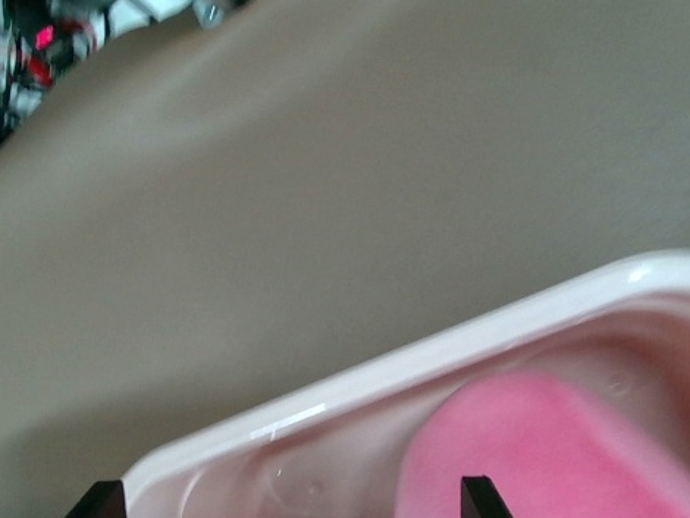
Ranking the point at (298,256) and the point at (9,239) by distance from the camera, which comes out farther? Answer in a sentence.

The point at (9,239) is more distant.

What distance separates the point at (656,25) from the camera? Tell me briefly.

Close to 35 centimeters.

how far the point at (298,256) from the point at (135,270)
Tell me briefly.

Around 14 centimeters, point to point.

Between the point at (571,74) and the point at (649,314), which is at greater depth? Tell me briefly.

the point at (571,74)

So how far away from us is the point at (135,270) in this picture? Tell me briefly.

44 centimeters from the camera.

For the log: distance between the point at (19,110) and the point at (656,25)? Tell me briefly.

~49 centimeters

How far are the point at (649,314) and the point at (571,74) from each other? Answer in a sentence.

It's about 17 centimeters.

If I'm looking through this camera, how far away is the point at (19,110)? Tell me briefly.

Around 49 centimeters.

